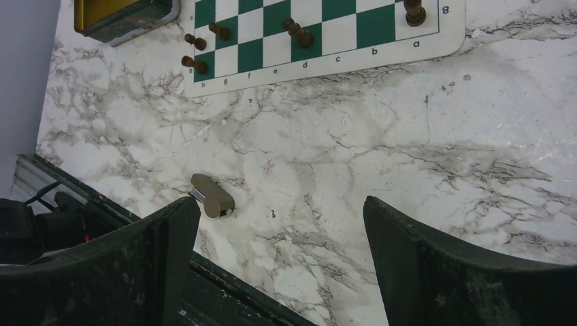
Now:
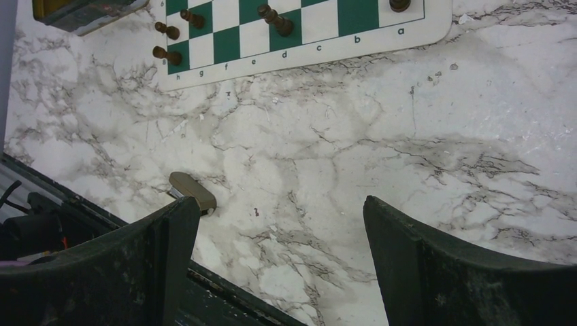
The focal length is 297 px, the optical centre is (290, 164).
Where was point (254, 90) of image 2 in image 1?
[274, 98]
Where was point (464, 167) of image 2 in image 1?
[477, 173]
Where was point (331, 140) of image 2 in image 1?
[348, 145]
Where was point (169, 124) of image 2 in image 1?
[192, 129]
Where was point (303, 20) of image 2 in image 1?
[324, 33]
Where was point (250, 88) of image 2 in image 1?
[271, 96]
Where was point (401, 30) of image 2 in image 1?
[417, 43]
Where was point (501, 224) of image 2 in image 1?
[514, 229]
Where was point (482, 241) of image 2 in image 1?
[494, 246]
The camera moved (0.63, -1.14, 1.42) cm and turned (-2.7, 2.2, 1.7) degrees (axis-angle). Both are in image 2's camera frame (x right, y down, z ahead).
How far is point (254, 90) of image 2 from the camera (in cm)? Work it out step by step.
Match in image 1: (274, 98)
Lens distortion: small
Without the rotation = (274, 98) rotated by (2.7, -2.2, -1.7) degrees = (260, 84)
Disparity in x = 260 - 254 = 6 px, too small to triangulate
Depth ≈ 32.0 cm
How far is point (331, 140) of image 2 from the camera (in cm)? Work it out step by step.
Match in image 1: (348, 145)
Lens distortion: small
Without the rotation = (348, 145) rotated by (2.7, -2.2, -1.7) degrees = (336, 130)
Disparity in y = 130 - 140 = -10 px
Pixels from centre = 130 - 164 = -34 px
Depth = (focal length * move down - pixels from centre * move ahead) / disparity = (297 * (-1.14) - (-34) * 1.42) / (-10) = (-338.58 - (-48.28)) / (-10) = -290.3 / (-10) = 29.0 cm
